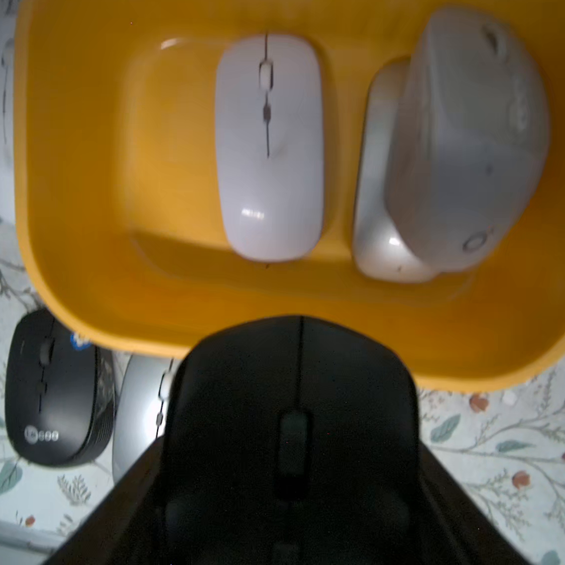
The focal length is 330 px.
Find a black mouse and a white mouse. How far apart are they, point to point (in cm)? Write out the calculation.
Black mouse: pixel (61, 388), depth ≈ 19.6 cm
White mouse: pixel (269, 107), depth ≈ 17.0 cm
Difference in the image plane ≈ 18.9 cm
Depth difference = 19.6 − 17.0 = 2.6 cm
Total distance = √(difference in the image plane² + depth difference²) = √(18.9² + 2.6²) = 19.1 cm
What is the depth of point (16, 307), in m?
0.219
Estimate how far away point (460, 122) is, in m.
0.131
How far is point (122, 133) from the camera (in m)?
0.190
